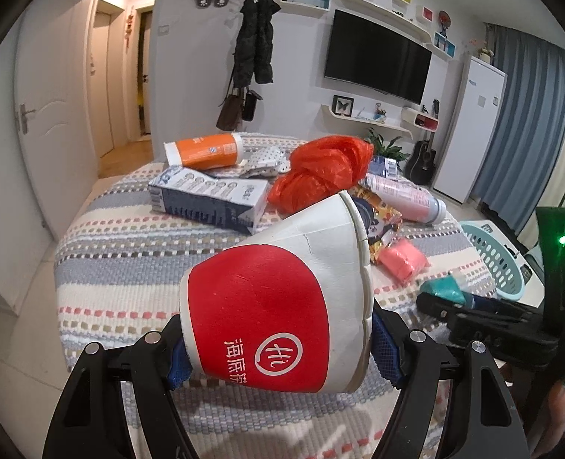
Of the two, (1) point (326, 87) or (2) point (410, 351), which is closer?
(2) point (410, 351)

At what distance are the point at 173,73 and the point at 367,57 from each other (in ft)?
5.134

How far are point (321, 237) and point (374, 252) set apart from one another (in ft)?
0.557

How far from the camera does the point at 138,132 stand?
278.1 cm

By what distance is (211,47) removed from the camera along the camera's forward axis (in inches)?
48.50

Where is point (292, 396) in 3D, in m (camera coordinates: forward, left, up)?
(0.126, -0.006, -0.114)

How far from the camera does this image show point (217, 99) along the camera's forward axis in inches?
59.76

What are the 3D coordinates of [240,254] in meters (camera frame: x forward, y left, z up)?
(0.090, 0.017, -0.010)

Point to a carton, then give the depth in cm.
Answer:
(208, 196), 22.7 cm

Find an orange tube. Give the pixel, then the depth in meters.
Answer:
(204, 150), 0.302 meters

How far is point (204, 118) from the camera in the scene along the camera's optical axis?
5.213 ft

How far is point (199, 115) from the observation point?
1.559m

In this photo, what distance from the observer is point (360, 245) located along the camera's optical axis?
9.3 cm

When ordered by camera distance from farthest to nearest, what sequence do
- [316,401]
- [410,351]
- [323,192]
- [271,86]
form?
1. [271,86]
2. [323,192]
3. [316,401]
4. [410,351]

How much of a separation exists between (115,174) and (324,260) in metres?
2.591

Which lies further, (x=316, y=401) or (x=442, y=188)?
(x=442, y=188)

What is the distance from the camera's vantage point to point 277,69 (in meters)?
1.454

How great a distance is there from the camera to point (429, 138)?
6.806ft

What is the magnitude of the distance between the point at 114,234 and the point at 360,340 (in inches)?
10.52
